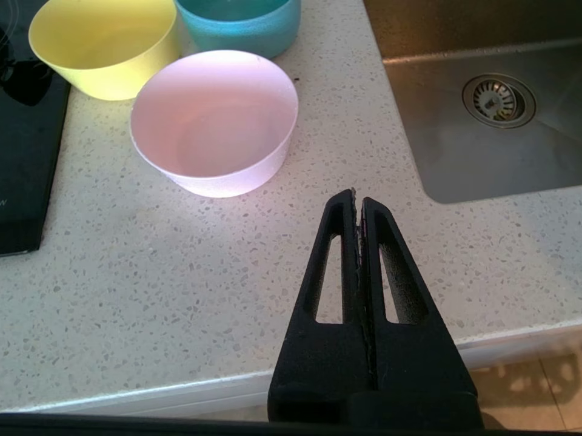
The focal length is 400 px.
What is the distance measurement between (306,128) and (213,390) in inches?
8.34

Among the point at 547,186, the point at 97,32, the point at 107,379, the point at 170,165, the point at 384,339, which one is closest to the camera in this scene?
the point at 384,339

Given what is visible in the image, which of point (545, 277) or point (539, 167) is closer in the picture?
point (545, 277)

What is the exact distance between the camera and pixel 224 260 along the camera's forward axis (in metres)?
0.282

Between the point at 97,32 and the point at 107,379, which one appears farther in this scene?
the point at 97,32

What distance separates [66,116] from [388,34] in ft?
1.645

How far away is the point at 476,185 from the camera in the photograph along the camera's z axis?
0.551 m

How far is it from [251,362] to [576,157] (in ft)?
1.921

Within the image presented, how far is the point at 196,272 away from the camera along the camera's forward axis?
279mm

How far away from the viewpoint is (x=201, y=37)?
1.109 feet

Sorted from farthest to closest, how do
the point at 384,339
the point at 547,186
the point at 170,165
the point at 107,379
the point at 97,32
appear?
the point at 547,186 > the point at 97,32 > the point at 170,165 > the point at 107,379 > the point at 384,339

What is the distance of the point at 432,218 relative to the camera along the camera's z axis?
287mm

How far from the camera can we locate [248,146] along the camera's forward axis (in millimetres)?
317

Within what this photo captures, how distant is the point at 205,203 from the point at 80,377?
140 mm

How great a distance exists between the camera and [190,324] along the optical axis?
0.863ft

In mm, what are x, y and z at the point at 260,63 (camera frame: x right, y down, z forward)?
(-23, -118, 303)

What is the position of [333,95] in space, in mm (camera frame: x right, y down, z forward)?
(38, -109, 349)

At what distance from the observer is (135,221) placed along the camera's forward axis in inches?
11.81

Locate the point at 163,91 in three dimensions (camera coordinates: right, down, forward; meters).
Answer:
(-0.096, -0.096, 0.303)

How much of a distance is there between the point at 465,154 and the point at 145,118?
472 mm

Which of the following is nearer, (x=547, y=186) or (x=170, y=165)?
(x=170, y=165)

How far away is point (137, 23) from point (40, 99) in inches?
4.37

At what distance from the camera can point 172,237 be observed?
0.292 meters
